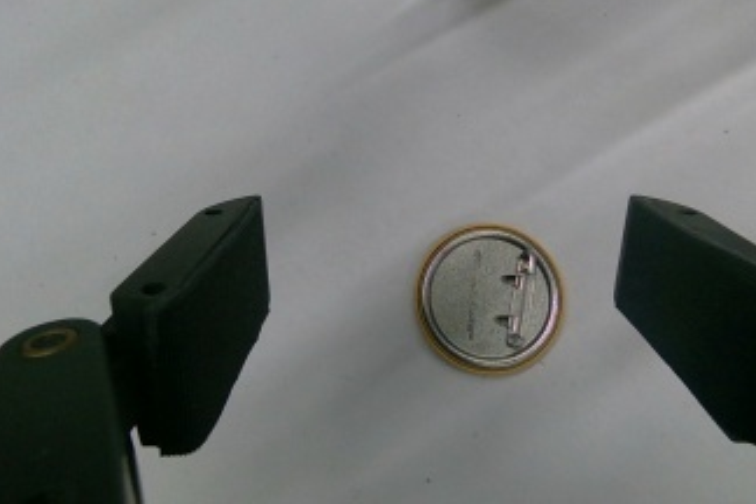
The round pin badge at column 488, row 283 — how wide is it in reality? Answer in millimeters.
about 43 mm
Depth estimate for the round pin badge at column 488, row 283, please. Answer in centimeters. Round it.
about 15 cm
